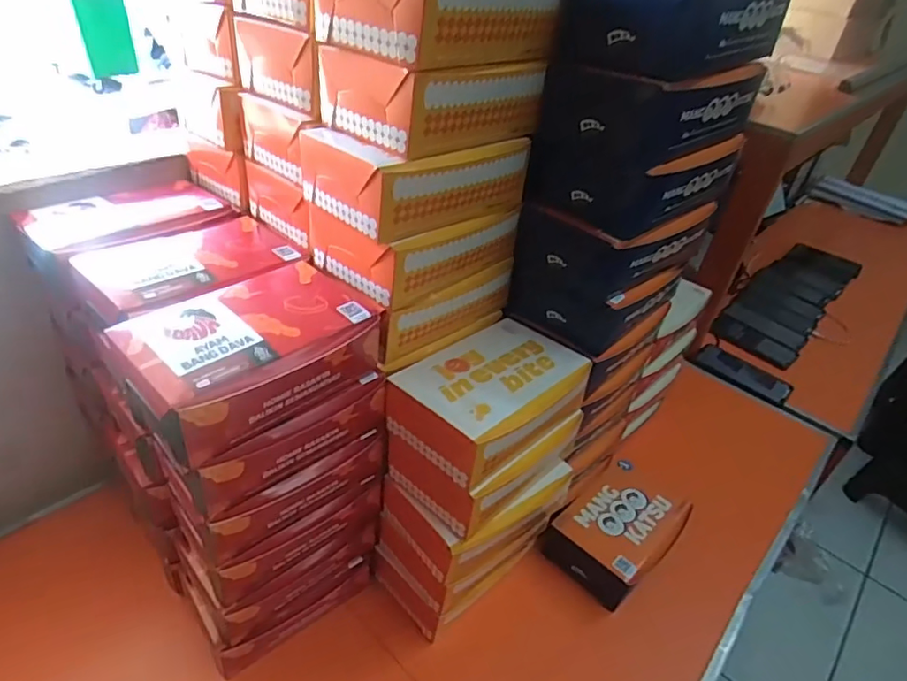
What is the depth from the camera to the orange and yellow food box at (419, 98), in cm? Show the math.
Opposite edges: (320, 99), (537, 115)
Physical size parallel to the image plane ≈ 18.2 cm
Size in pixels = √((537 - 320)² + (115 - 99)²) = 218 px
Focal length ≈ 560 px
Depth = focal length × physical size / size in pixels = 560 × 18.2 / 218 = 46.8 cm
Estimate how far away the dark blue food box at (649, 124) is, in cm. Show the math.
Opposite edges: (538, 119), (748, 117)
Physical size parallel to the image plane ≈ 18.8 cm
Size in pixels = √((748 - 538)² + (119 - 117)²) = 210 px
Depth = focal length × physical size / size in pixels = 560 × 18.8 / 210 = 50.1 cm
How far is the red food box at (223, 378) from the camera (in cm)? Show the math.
Opposite edges: (141, 421), (364, 295)
Physical size parallel to the image plane ≈ 20.5 cm
Size in pixels = √((364 - 141)² + (421 - 295)²) = 256 px
Depth = focal length × physical size / size in pixels = 560 × 20.5 / 256 = 44.8 cm
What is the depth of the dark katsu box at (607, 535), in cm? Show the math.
Opposite edges: (673, 482), (581, 586)
Physical size parallel to the image plane ≈ 17.7 cm
Size in pixels = √((673 - 581)² + (586 - 482)²) = 139 px
Depth = focal length × physical size / size in pixels = 560 × 17.7 / 139 = 71.3 cm
